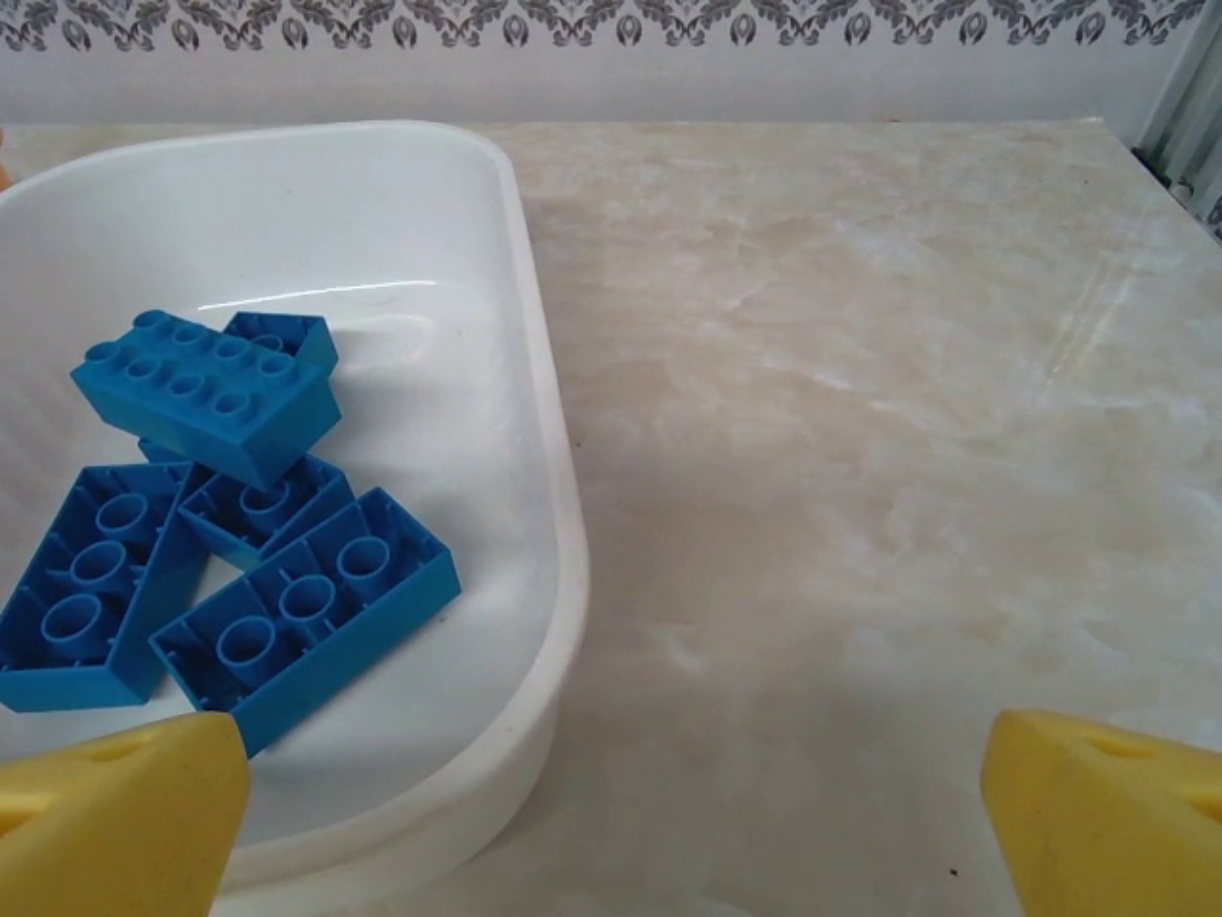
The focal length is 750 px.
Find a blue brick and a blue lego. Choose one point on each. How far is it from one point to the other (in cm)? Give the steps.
Blue brick: pixel (117, 568), depth ≈ 18.6 cm
Blue lego: pixel (264, 650), depth ≈ 18.0 cm
Difference in the image plane ≈ 4.4 cm
Depth difference = 18.6 − 18.0 = 0.6 cm
Total distance = √(difference in the image plane² + depth difference²) = √(4.4² + 0.6²) = 4.4 cm
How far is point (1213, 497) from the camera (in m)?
0.228
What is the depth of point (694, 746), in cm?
17.9
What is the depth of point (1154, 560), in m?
0.213
